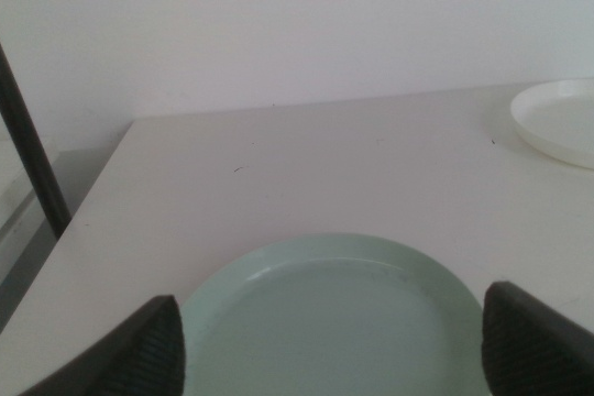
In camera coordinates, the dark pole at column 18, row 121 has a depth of 403 mm.
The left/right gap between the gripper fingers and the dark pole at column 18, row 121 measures 246 mm to the left.
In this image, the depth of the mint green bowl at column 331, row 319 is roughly 324 mm.
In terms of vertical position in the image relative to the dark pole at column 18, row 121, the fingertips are further down.
